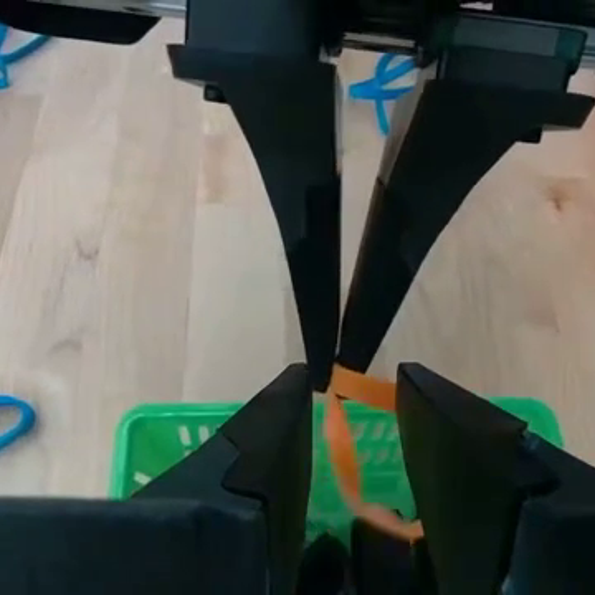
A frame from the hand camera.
Q1. Estimate the gripper-frame move that brings the fingertips to the green basket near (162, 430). [inches] Answer in JSON. Use signs: + is right and down and forward.
A1. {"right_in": -2.4, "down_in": 1.9, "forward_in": 2.3}

